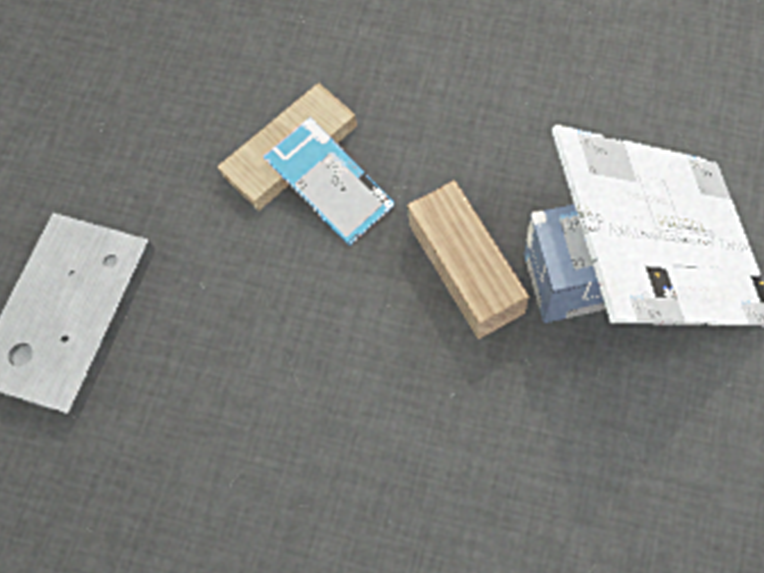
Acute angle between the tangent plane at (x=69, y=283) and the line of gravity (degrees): 89
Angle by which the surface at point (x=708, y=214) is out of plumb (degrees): 53
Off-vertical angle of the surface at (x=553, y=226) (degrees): 90
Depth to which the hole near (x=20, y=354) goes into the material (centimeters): 0.7
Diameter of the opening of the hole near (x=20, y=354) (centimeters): 1.6
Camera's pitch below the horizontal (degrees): 69
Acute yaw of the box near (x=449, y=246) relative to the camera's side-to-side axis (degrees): 62
